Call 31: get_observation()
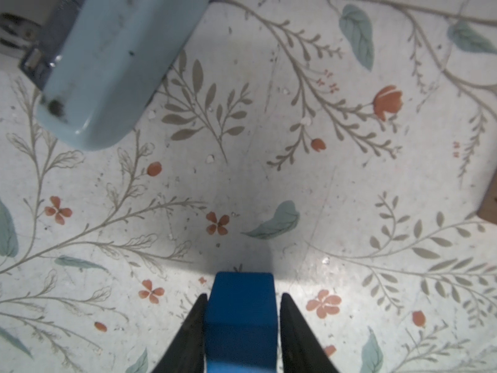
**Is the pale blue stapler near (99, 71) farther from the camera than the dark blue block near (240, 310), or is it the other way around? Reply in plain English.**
My answer is the dark blue block.

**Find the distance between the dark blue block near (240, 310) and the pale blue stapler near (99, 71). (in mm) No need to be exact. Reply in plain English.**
92 millimetres

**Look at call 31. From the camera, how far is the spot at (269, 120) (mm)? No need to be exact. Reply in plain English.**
90 millimetres from the camera.

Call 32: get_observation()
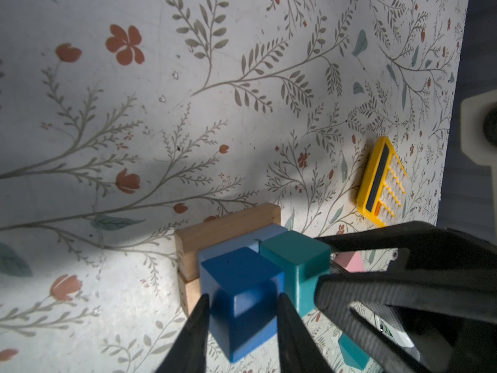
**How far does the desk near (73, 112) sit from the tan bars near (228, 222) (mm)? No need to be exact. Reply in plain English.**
Roughly 93 millimetres in a straight line.

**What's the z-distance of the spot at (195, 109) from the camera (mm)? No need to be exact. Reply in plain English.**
I'd estimate 122 millimetres.

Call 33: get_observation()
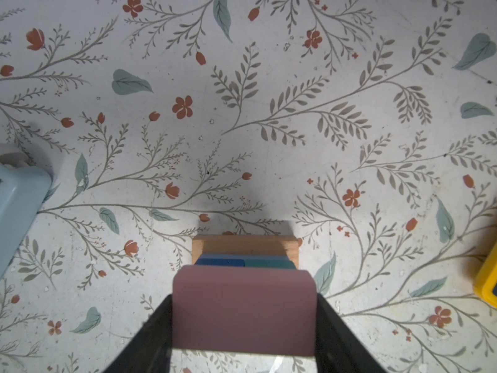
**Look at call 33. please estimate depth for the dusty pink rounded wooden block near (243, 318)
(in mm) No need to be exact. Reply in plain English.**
The dusty pink rounded wooden block near (243, 318) sits about 85 millimetres away.

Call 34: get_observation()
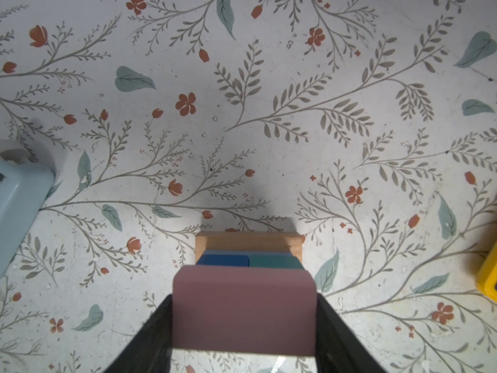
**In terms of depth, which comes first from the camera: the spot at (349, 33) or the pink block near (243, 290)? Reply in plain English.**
The nearer one is the pink block near (243, 290).

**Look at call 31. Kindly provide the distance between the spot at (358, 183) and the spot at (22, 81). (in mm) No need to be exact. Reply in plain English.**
About 156 millimetres, straight-line.

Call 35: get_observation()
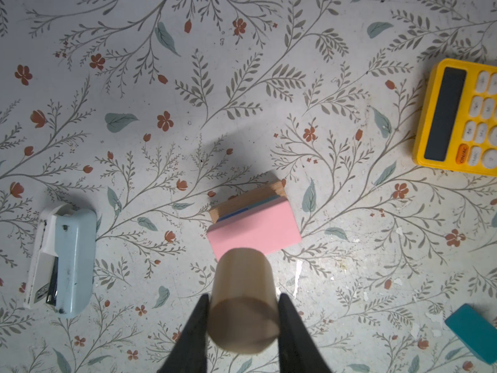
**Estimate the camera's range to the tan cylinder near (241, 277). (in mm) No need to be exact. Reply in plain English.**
89 millimetres from the camera.

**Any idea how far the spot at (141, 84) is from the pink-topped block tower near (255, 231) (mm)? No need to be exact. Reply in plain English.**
My estimate is 171 millimetres.

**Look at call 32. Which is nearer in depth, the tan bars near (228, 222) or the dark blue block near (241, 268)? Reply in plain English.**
The dark blue block.

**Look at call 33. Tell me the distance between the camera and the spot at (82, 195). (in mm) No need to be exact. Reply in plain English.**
Approximately 161 millimetres.

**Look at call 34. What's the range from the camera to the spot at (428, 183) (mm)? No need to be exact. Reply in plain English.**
Roughly 159 millimetres.

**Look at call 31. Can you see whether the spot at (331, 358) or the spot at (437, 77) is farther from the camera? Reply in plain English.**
It would be the spot at (331, 358).

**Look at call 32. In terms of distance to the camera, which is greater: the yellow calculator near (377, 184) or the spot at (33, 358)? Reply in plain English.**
The yellow calculator near (377, 184) is deeper.

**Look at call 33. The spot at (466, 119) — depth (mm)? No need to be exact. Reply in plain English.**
It's roughly 157 millimetres from the lens.

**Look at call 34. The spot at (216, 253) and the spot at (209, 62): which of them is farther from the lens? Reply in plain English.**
the spot at (209, 62)

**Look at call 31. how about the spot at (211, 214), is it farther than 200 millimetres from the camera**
no

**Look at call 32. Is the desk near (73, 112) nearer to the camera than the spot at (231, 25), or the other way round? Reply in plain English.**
The desk near (73, 112), it seems.

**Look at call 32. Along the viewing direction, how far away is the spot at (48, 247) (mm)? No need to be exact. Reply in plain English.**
Estimated at 90 millimetres.

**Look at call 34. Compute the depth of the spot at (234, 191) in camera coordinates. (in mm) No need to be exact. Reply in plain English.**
It's about 160 millimetres away.

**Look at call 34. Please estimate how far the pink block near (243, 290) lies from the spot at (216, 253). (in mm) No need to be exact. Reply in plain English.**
Somewhere around 50 millimetres.

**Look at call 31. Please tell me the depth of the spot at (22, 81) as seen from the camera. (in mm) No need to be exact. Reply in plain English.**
The depth is 91 millimetres.

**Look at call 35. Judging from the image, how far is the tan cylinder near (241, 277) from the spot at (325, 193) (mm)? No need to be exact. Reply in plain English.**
About 152 millimetres.

